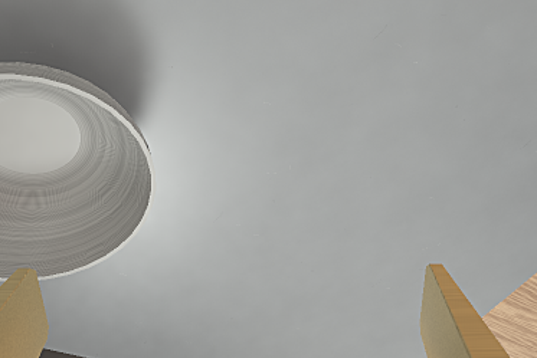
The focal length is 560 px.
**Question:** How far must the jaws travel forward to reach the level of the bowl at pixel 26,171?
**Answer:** 0.26 metres

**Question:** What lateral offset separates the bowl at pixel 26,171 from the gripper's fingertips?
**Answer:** Left by 0.17 metres

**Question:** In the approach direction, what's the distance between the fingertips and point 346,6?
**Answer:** 0.30 metres

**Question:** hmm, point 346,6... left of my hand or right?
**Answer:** Right

